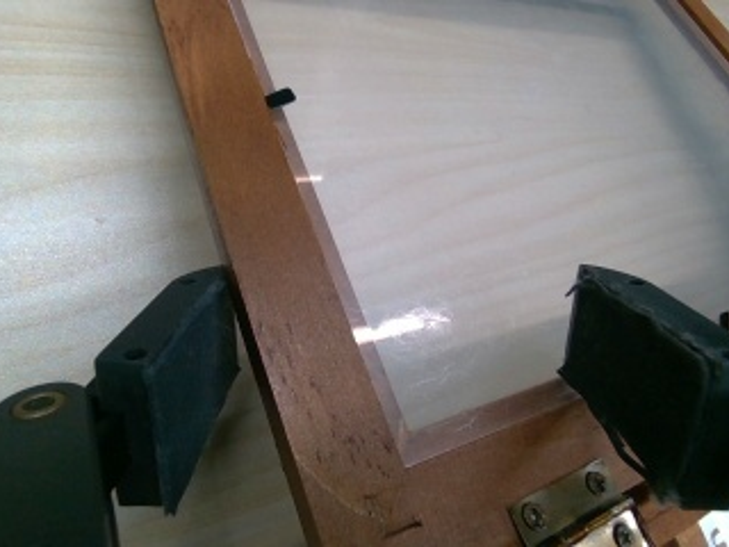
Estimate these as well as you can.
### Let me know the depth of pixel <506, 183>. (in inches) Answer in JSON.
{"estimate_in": 7.1}

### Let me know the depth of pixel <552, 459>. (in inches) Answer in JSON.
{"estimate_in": 3.1}

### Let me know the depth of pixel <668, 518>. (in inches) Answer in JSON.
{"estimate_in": 3.2}

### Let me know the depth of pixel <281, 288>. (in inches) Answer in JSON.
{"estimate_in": 3.2}

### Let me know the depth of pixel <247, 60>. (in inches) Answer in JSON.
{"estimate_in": 4.0}

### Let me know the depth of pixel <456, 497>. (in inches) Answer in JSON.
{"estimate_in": 2.8}

